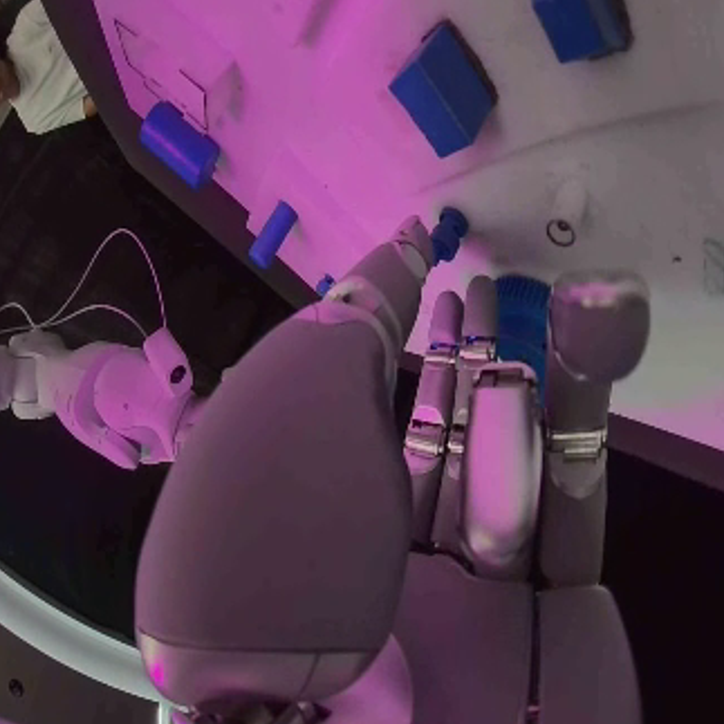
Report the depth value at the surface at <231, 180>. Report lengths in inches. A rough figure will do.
The camera is 10 inches from the surface at <231, 180>.
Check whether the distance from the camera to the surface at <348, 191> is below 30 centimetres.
yes
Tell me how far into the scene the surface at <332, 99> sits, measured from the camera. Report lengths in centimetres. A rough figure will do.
11 centimetres.
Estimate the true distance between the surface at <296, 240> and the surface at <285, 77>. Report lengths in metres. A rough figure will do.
Approximately 0.15 metres.
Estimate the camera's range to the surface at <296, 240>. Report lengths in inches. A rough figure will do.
10 inches from the camera.
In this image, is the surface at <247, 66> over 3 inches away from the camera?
yes
